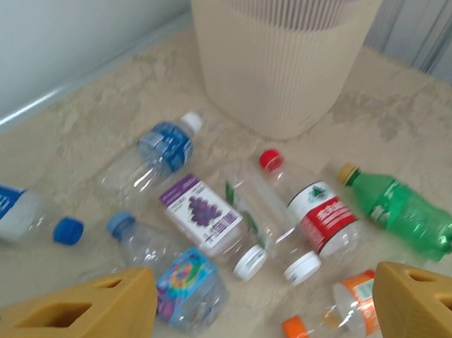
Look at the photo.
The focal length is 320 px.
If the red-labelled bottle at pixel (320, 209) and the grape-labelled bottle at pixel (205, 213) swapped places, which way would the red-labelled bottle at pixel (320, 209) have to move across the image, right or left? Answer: left
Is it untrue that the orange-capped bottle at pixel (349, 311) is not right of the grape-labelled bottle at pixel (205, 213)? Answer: yes
